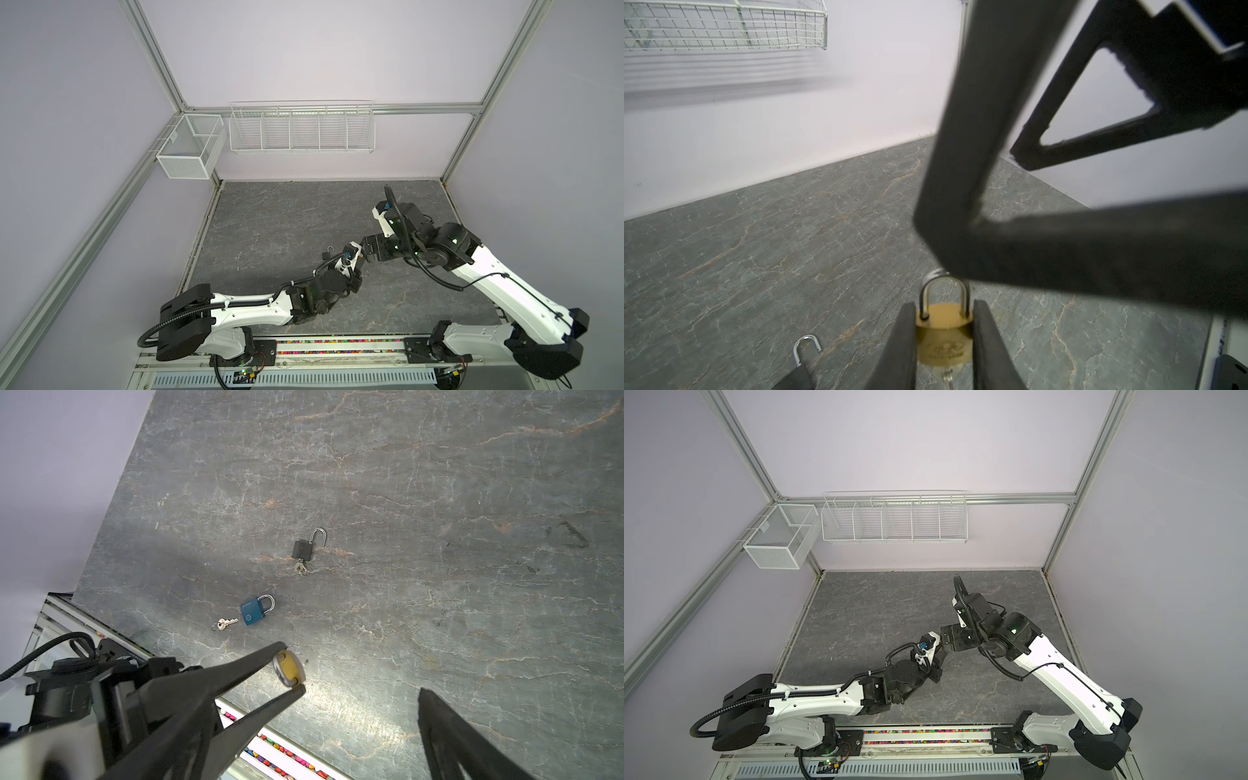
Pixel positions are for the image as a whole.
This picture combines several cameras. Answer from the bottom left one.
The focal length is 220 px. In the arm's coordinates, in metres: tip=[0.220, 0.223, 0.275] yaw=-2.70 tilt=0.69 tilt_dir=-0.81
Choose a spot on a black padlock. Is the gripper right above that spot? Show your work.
Black padlock: at (301, 550)
Spot straight below the gripper: (354, 643)
Offset right in the image ≈ -0.085 m
Offset up in the image ≈ 0.146 m
Image right, in the arm's axes = (cos(yaw), sin(yaw)) = (cos(-2.70), sin(-2.70)) = (-0.904, -0.427)
Image up, in the arm's axes = (-sin(yaw), cos(yaw)) = (0.427, -0.904)
Move = offset right × image right + offset up × image up = -0.085 × (-0.904, -0.427) + 0.146 × (0.427, -0.904) = (0.139, -0.096) m
Goal = tip + move = (0.220, 0.223) + (0.139, -0.096) = (0.359, 0.127) m
Distance to move = √(0.139² + (-0.096)²) = 0.169 m
Lined up (within 0.02 m)? 0.169 ≥ 0.02, so no
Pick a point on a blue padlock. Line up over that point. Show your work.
Blue padlock: at (253, 612)
Spot straight below the gripper: (354, 643)
Offset right in the image ≈ -0.171 m
Offset up in the image ≈ 0.047 m
Image right, in the arm's axes = (cos(yaw), sin(yaw)) = (cos(-2.70), sin(-2.70)) = (-0.904, -0.427)
Image up, in the arm's axes = (-sin(yaw), cos(yaw)) = (0.427, -0.904)
Move = offset right × image right + offset up × image up = -0.171 × (-0.904, -0.427) + 0.047 × (0.427, -0.904) = (0.175, 0.031) m
Goal = tip + move = (0.220, 0.223) + (0.175, 0.031) = (0.395, 0.254) m
Distance to move = √(0.175² + 0.031²) = 0.178 m
Lined up already (within 0.02 m)? 0.178 ≥ 0.02, so no
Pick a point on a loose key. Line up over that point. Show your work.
Loose key: at (225, 622)
Spot straight below the gripper: (354, 643)
Offset right in the image ≈ -0.235 m
Offset up in the image ≈ 0.029 m
Image right, in the arm's axes = (cos(yaw), sin(yaw)) = (cos(-2.70), sin(-2.70)) = (-0.904, -0.427)
Image up, in the arm's axes = (-sin(yaw), cos(yaw)) = (0.427, -0.904)
Move = offset right × image right + offset up × image up = -0.235 × (-0.904, -0.427) + 0.029 × (0.427, -0.904) = (0.225, 0.074) m
Goal = tip + move = (0.220, 0.223) + (0.225, 0.074) = (0.445, 0.297) m
Distance to move = √(0.225² + 0.074²) = 0.237 m
Lined up already (within 0.02 m)? 0.237 ≥ 0.02, so no
